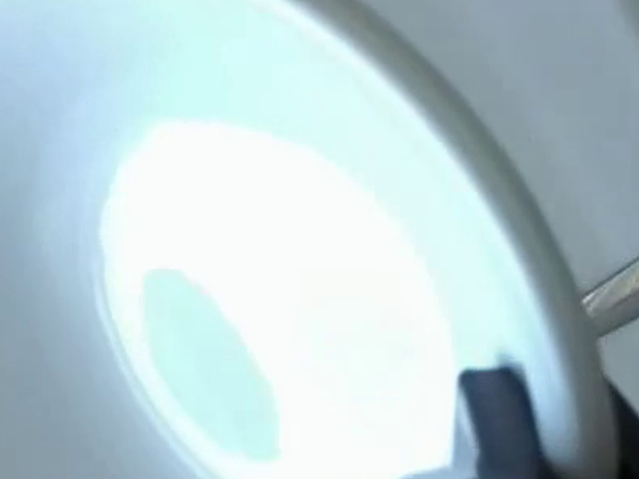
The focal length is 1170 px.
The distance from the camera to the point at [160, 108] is 7.4 inches.
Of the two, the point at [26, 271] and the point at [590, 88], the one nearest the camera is the point at [26, 271].
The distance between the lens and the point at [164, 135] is 7.6 inches.
